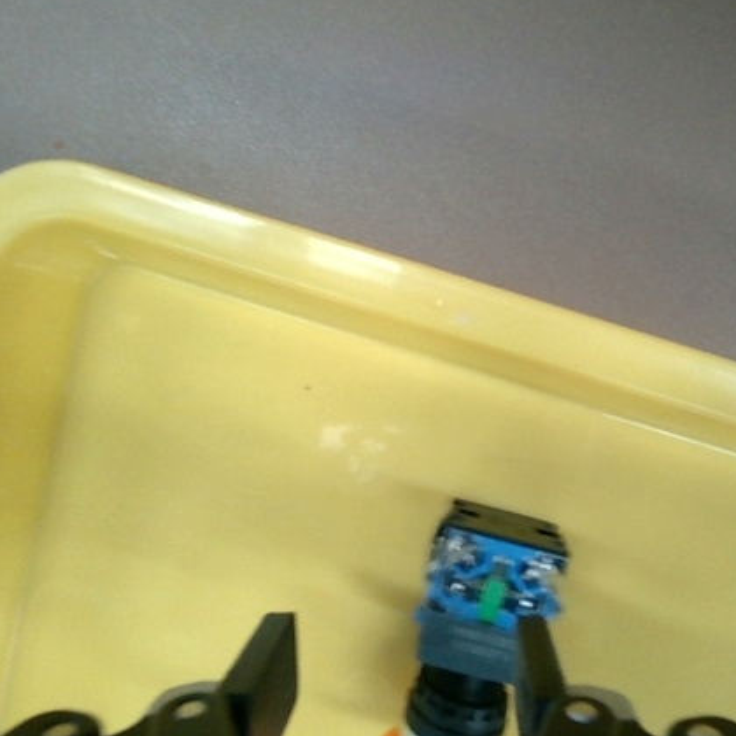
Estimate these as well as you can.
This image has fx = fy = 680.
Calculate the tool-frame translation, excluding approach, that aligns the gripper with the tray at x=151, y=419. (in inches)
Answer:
left 3.1 and up 2.0
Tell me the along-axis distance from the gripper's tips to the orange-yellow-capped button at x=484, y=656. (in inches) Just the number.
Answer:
0.5
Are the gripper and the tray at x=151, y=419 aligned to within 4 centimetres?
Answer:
no
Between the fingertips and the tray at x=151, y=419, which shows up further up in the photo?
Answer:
the tray at x=151, y=419
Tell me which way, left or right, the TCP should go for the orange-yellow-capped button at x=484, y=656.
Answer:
right
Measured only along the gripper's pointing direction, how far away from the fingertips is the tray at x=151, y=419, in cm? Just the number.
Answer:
4.6
